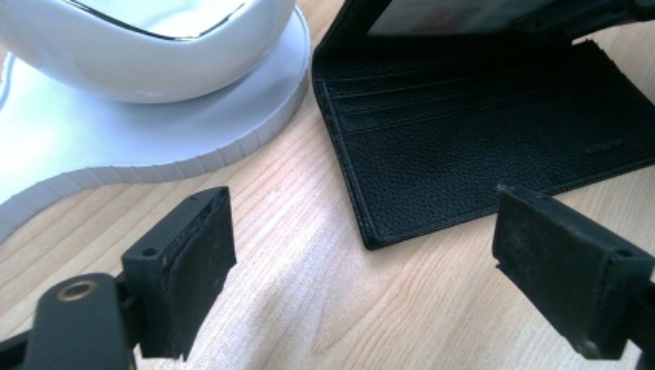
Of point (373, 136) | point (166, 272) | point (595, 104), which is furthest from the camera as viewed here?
point (595, 104)

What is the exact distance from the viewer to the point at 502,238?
9.4cm

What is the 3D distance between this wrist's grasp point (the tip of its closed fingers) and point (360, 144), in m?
0.059

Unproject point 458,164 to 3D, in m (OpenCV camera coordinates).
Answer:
(0.064, -0.010, 0.165)

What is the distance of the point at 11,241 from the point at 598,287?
21.4 centimetres

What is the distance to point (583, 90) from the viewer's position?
195 mm

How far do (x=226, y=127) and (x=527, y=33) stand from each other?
6.00 inches

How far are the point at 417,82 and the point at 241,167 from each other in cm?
10.5

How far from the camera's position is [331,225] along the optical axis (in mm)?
161

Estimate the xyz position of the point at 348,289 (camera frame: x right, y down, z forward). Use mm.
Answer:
(9, 46, 147)

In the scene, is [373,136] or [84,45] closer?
[84,45]

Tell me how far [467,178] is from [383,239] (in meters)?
0.053

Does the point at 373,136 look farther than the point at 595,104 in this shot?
No

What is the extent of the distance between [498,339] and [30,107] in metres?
0.250

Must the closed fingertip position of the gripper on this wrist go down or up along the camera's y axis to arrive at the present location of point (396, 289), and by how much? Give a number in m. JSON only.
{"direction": "down", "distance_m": 0.039}

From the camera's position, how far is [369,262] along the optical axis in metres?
0.153

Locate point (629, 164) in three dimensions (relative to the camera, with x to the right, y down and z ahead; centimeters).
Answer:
(16.0, -1.1, 17.7)

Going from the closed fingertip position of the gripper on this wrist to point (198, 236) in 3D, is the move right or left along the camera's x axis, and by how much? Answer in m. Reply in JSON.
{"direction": "left", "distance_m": 0.040}

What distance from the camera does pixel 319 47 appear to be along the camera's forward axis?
174 mm

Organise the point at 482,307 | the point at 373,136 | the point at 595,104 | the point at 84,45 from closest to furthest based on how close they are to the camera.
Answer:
the point at 84,45
the point at 482,307
the point at 373,136
the point at 595,104

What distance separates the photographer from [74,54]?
116 mm

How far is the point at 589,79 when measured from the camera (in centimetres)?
20.0

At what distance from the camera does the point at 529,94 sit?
0.622 feet

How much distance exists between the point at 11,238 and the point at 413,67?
0.213 metres

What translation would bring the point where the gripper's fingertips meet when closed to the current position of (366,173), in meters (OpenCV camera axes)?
(0.009, -0.013, 0.045)

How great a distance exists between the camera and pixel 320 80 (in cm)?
17.6

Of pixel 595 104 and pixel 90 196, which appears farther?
pixel 595 104
